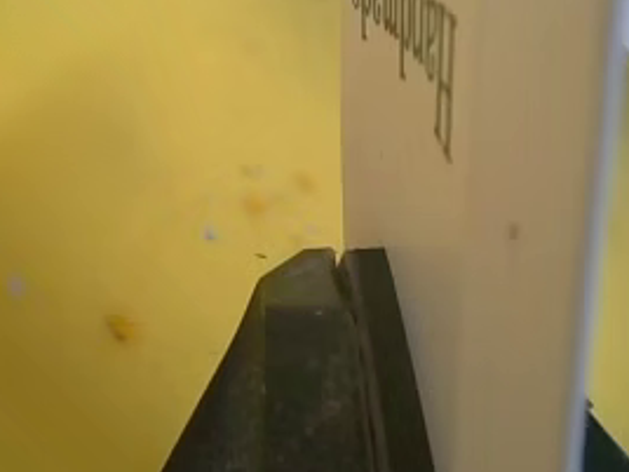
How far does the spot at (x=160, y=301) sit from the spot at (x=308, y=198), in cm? 5.2 cm
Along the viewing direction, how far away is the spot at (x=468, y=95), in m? 0.061 m
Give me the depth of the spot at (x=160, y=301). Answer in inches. 5.9 in
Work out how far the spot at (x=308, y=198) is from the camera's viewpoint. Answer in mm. 193 mm
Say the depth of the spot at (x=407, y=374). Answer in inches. 2.7 in
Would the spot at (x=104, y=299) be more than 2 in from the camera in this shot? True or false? true
